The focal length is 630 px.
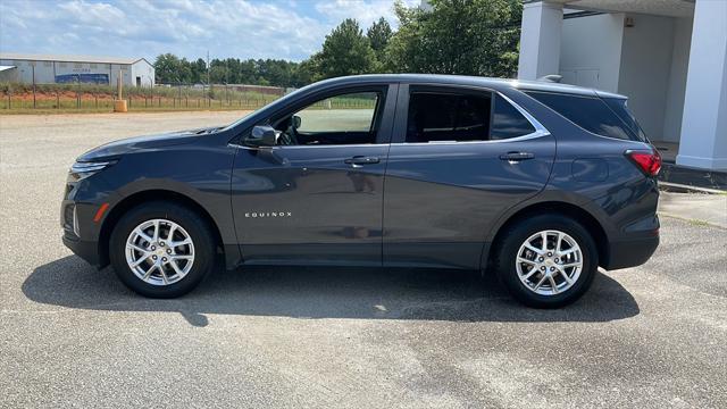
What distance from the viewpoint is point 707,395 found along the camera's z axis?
141 inches

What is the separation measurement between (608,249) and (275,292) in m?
2.64

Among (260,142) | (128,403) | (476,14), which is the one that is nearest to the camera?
(128,403)

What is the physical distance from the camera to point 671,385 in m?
3.70

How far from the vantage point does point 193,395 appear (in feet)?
11.2

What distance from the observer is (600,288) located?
18.0 feet

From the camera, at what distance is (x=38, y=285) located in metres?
5.13

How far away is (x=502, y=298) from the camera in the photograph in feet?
16.9

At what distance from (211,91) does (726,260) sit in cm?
6080

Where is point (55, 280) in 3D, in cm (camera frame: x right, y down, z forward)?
(-258, 63, 529)

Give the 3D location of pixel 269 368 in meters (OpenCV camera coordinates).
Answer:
(-0.56, 0.98, 3.78)

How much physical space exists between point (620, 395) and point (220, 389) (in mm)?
2238

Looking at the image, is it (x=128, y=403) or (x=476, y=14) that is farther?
(x=476, y=14)

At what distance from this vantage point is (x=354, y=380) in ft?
12.0

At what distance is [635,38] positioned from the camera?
18391 mm

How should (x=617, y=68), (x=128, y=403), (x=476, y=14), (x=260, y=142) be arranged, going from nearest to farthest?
1. (x=128, y=403)
2. (x=260, y=142)
3. (x=617, y=68)
4. (x=476, y=14)

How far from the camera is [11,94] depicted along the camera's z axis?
4716 cm

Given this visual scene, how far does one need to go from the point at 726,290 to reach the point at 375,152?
336 cm

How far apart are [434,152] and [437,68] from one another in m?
19.6

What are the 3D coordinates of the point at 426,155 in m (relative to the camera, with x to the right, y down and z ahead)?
(0.48, -0.37, 4.78)

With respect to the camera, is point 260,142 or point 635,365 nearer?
point 635,365

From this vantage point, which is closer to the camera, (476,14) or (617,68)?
(617,68)

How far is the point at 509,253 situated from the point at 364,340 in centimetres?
136
